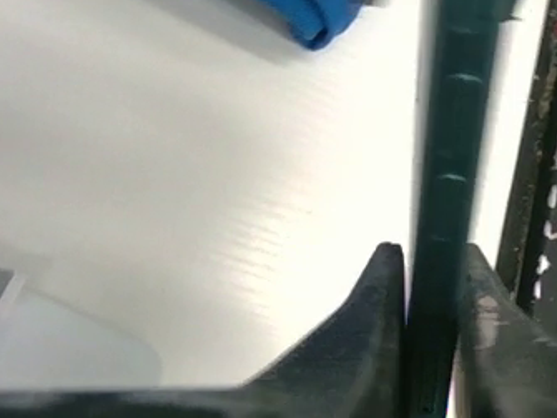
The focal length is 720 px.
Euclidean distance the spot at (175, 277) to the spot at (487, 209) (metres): 0.137
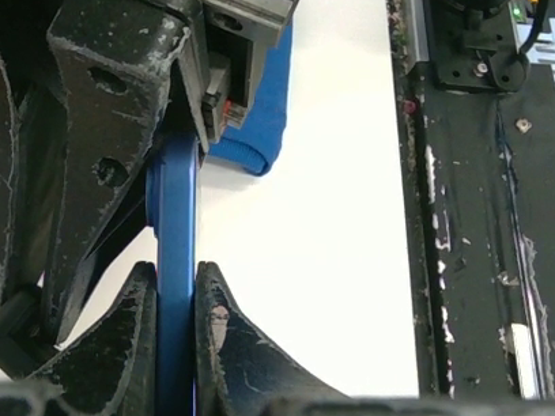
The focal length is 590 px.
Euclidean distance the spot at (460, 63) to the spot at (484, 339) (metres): 0.217
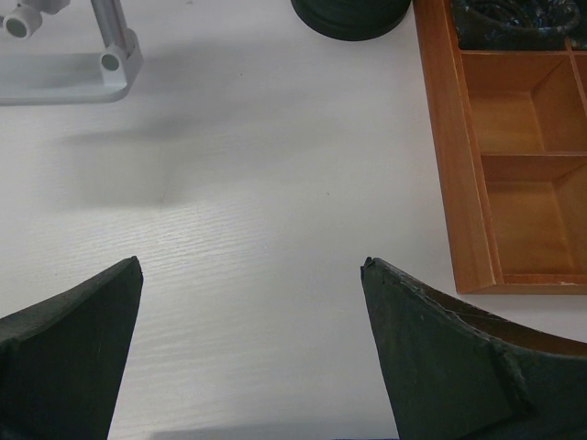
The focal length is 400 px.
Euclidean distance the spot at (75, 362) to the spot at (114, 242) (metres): 0.215
